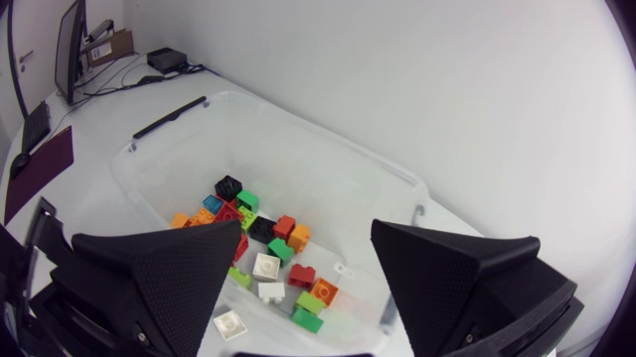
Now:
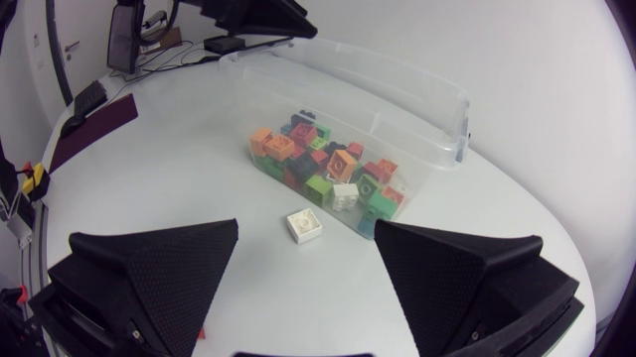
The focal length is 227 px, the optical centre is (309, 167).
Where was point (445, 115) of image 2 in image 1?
[394, 207]
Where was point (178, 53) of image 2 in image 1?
[121, 68]
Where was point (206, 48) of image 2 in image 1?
[149, 63]
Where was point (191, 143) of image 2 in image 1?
[119, 209]
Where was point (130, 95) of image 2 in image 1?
[69, 129]
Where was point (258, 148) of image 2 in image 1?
hidden
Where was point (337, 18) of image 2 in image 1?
[282, 37]
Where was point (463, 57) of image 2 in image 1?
[429, 95]
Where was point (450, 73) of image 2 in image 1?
[411, 114]
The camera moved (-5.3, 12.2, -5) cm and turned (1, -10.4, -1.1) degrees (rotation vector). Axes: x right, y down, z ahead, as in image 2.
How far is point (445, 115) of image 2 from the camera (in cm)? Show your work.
Same point in image 1: (394, 207)
Lens distortion: too large to triangulate
Depth by eye ≈ 26.5 cm
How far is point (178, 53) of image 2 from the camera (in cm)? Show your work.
Same point in image 1: (121, 68)
Lens distortion: too large to triangulate
Depth by eye ≈ 96.0 cm
